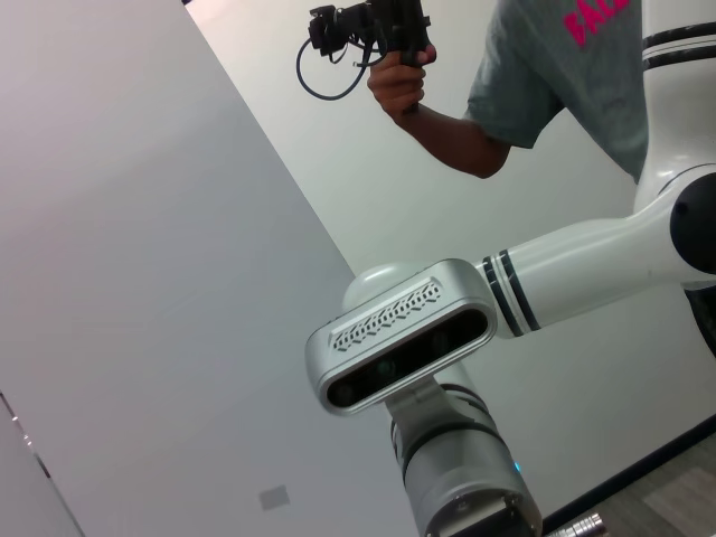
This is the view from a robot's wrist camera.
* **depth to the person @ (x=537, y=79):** 0.84 m
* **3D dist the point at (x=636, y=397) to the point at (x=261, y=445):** 2.02 m
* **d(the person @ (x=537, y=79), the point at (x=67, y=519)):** 0.76 m
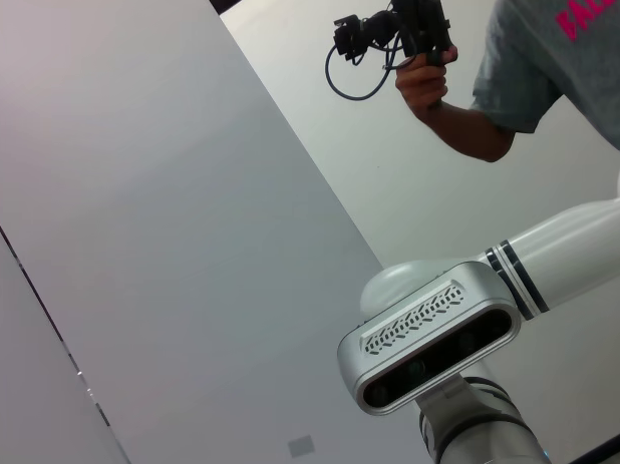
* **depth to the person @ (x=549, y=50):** 0.80 m
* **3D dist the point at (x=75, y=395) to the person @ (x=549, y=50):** 0.77 m
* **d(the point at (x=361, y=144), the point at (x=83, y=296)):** 1.66 m
